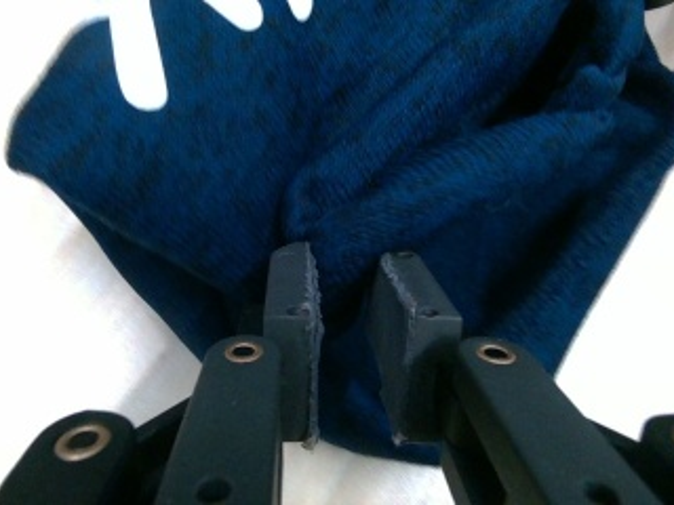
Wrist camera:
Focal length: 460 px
For this image, determine the depth of the bunched fabric at [487, 167]. Answer in centimeters. Round it.
10

Please tell me the depth of pixel [249, 384] as seen from the camera. Answer in centimeters. Round it.
6

Tell me the distance between the camera and pixel [382, 310]. Answer in centimeters. Round it.
9

Pixel [300, 47] — depth, in centimeters? Round it.
15

Is pixel [620, 350] or is pixel [295, 131] the farther one from the camera?
pixel [620, 350]

Give me the range from the camera to pixel [573, 24]. Answer in centimeters. Round it.
14

Where along the depth axis is pixel [5, 268], counting from the camera, in centimeters? Round it.
14

